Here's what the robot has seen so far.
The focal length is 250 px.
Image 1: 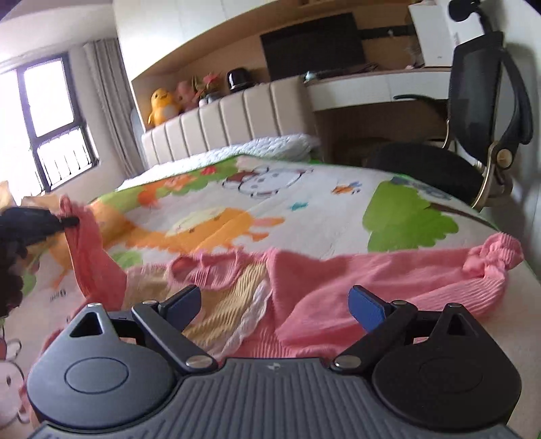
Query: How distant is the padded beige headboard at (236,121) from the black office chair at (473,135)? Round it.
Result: It comes to 132 cm.
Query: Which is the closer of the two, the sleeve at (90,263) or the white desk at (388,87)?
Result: The sleeve is closer to the camera.
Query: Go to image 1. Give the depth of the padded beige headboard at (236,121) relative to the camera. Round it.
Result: 148 cm from the camera.
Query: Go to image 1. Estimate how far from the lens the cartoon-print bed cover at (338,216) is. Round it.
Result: Looks like 39 cm.
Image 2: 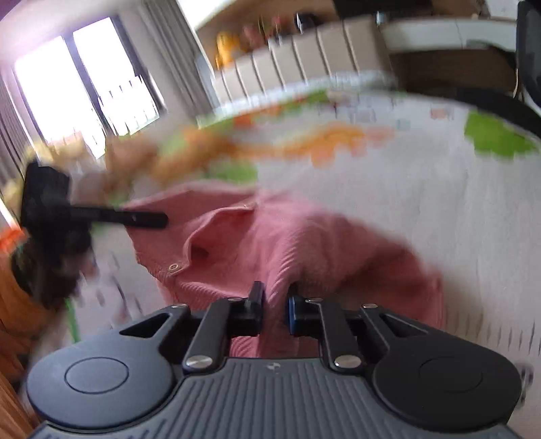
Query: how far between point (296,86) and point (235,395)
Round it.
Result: Around 181 cm, point to point.
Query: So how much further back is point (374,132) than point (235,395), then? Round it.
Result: Something like 39 cm.
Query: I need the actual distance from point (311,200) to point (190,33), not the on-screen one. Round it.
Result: Close to 332 cm.
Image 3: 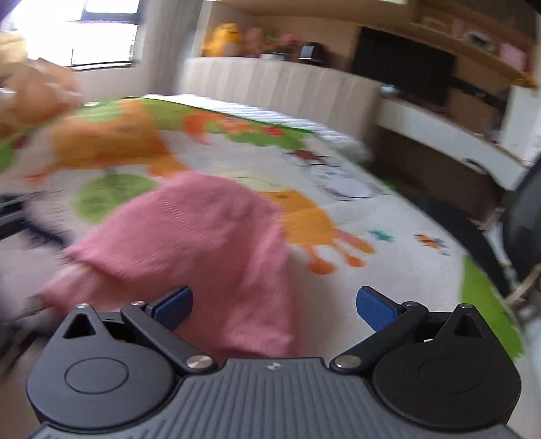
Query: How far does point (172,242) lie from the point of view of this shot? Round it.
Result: Somewhere near 17 cm.
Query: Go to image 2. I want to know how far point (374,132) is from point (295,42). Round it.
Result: roughly 136 cm
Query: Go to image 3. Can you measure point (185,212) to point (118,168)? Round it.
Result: Around 26 cm, point to point.
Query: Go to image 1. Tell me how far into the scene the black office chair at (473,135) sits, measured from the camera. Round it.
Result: Roughly 65 cm.
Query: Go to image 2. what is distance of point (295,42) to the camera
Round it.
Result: 129 cm, roughly.
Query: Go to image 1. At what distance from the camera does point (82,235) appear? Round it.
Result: 30 cm from the camera.
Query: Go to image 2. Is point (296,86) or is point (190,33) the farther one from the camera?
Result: Point (190,33).
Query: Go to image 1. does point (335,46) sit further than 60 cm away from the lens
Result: Yep.
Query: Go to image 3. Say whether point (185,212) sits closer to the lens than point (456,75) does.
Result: Yep.
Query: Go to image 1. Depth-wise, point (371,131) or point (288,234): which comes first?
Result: That's point (288,234).
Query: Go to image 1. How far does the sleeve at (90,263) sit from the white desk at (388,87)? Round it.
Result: approx 142 cm
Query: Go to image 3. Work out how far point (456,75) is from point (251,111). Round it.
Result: I get 140 cm.
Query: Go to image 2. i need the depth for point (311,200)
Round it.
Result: The camera is 33 cm from point (311,200).
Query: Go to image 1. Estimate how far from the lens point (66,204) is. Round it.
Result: The depth is 29 cm.
